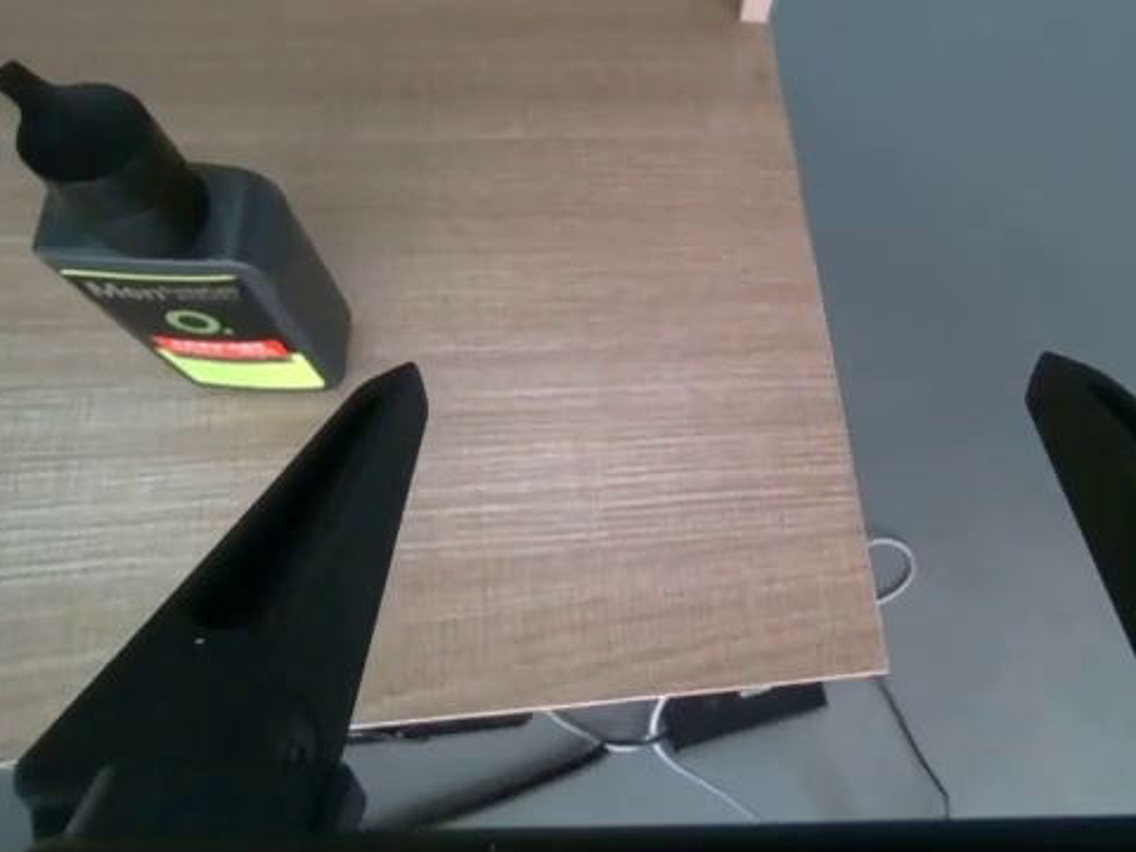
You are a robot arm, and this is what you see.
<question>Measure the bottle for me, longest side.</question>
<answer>13.4 cm</answer>
